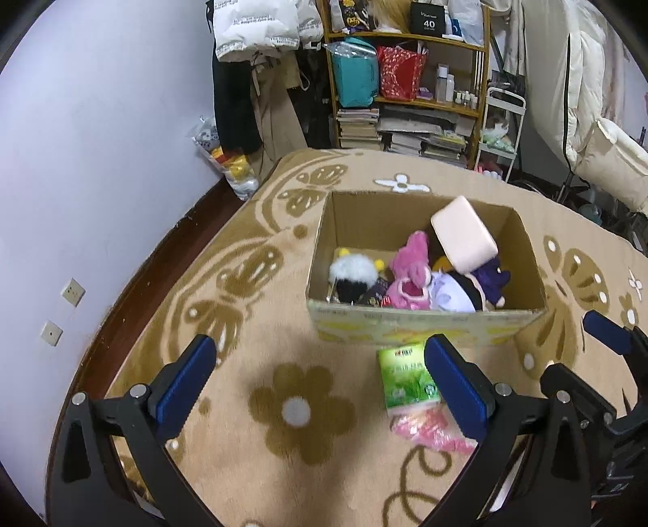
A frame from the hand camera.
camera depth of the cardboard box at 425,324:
0.208 m
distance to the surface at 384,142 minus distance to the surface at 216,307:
0.758 m
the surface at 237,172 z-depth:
1.111 m
